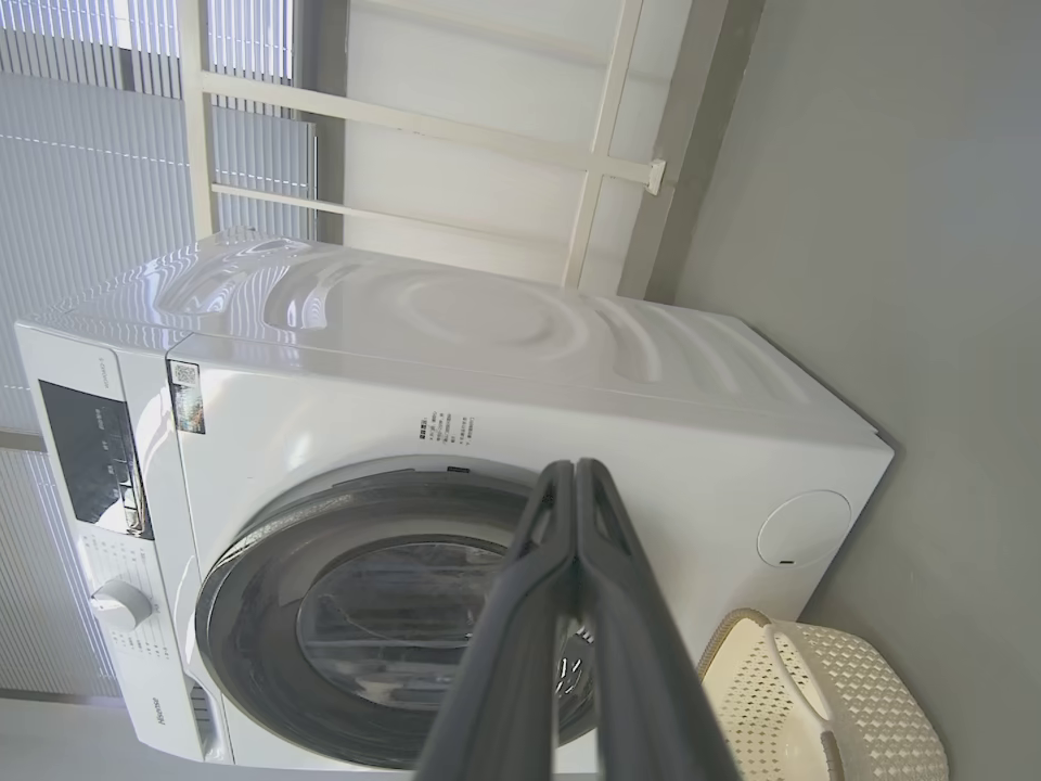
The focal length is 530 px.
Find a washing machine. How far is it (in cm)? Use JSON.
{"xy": [311, 399], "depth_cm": 42.8}
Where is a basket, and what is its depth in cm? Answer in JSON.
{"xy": [783, 719], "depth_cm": 63.4}
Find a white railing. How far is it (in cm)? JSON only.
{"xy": [205, 82], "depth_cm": 90.8}
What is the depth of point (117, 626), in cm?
52.4
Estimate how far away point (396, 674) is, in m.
0.636
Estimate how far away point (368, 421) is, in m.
0.442
